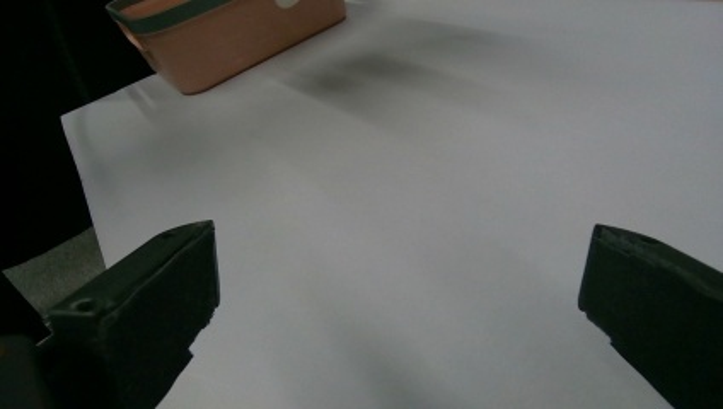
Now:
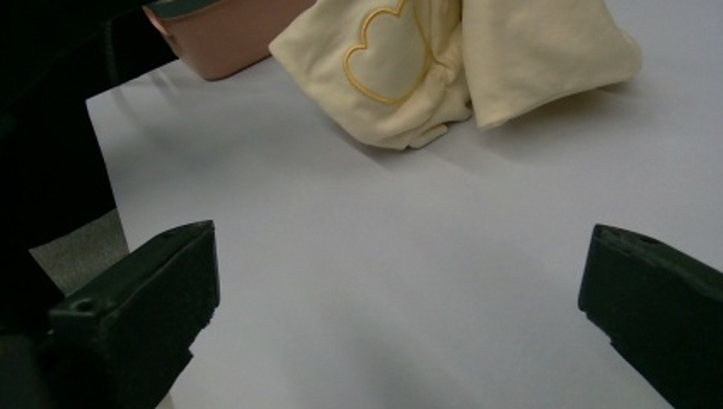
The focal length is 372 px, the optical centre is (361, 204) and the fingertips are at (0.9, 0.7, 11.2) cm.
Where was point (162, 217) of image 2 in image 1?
[140, 228]
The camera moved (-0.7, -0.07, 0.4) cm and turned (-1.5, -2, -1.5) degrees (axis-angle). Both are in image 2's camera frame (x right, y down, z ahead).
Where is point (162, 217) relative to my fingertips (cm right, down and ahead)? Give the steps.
In image 1: (140, 228)
Lens distortion: small
Corrected for the turn = (140, 228) rotated by (1.5, 2, 1.5) degrees = (157, 212)
Shift in x = 157 − 162 = -5 px, too small to triangulate
Depth by eye ≈ 27.0 cm
Right of the camera = (x − centre x) × depth ÷ focal length = (162 − 361) × 27.0 ÷ 372 = -14.4 cm
Down from the camera = (y − centre y) × depth ÷ focal length = (217 − 204) × 27.0 ÷ 372 = 0.9 cm
Offset = (right, down, depth) − fingertips = (-14.4, 0.9, 27.0) − (0.9, 0.7, 11.2) = (-15.3, 0.2, 15.8) cm
Between the fingers? no
